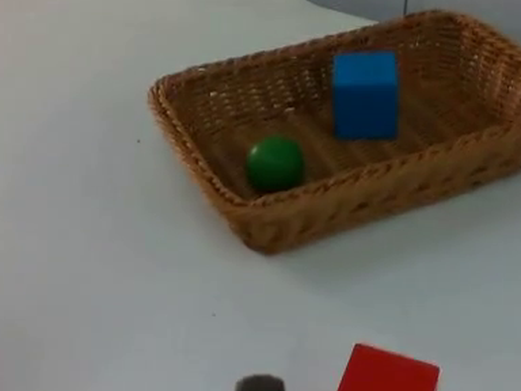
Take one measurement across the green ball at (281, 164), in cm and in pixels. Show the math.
Physical span ≈ 4.1 cm
Endpoints: (246, 164), (303, 164)
Span in the image = 303 - 246 = 57 px
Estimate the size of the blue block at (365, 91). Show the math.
Physical span ≈ 6.8 cm
Endpoints: (365, 53), (365, 139)
Span in the image = 139 - 53 = 86 px
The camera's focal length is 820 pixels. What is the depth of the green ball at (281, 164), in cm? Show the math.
Distance from the camera = focal length · physical span / span in the image = 820 · 4.1 / 57 = 59.0 cm
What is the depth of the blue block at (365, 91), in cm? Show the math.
Distance from the camera = focal length · physical span / span in the image = 820 · 6.8 / 86 = 64.8 cm
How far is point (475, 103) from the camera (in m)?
0.703
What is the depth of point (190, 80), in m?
0.660
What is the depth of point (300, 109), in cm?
70.0
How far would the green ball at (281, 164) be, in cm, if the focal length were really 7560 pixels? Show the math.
Distance from the camera = focal length · physical span / span in the image = 7560 · 4.1 / 57 = 543.8 cm
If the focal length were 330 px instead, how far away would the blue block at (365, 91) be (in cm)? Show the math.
Distance from the camera = focal length · physical span / span in the image = 330 · 6.8 / 86 = 26.1 cm
